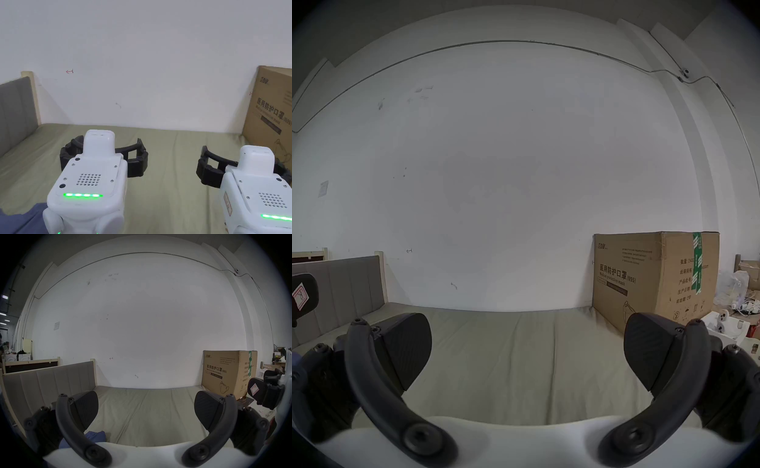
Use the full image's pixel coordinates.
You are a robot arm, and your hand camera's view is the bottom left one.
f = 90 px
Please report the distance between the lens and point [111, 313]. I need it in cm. ~106.9 centimeters
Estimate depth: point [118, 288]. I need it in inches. ~42.0 inches
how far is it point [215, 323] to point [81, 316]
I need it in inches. ~83.7 inches
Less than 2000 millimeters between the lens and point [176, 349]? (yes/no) yes
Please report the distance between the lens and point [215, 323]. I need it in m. ~1.024 meters
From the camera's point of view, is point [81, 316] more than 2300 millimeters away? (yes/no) no
